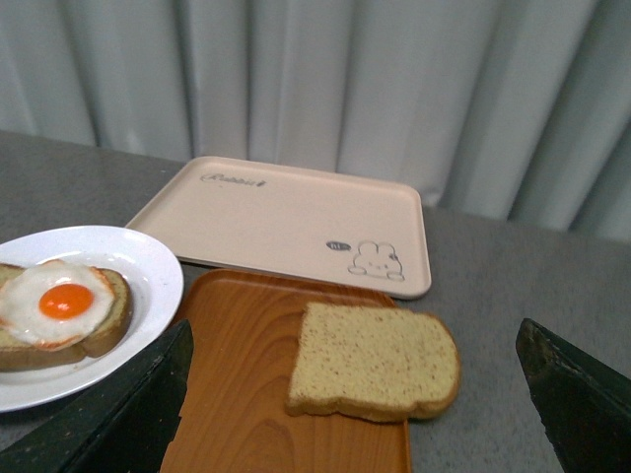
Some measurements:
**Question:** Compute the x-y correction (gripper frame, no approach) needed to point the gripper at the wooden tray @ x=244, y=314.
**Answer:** 0.082 metres left, 0.196 metres down

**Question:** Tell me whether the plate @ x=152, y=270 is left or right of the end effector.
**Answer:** left

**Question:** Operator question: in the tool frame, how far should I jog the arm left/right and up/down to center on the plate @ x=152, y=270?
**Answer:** 0.181 metres left, 0.163 metres down

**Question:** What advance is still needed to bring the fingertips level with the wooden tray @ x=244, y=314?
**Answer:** 0.233 metres

